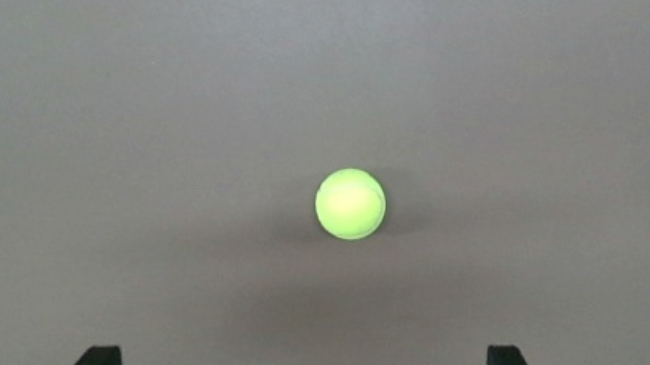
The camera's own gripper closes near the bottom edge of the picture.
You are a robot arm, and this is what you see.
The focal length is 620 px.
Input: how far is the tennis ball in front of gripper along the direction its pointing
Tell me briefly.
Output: Something like 38.3 centimeters.
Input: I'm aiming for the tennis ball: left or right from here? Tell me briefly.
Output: My answer: right.
